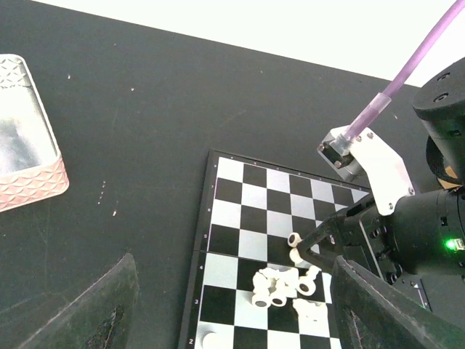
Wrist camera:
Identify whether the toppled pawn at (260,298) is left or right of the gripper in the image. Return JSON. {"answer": "right"}
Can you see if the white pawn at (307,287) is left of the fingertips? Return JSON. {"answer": false}
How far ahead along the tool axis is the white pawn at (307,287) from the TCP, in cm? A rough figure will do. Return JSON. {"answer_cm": 13}
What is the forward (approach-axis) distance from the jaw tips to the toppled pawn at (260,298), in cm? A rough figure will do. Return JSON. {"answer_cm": 11}
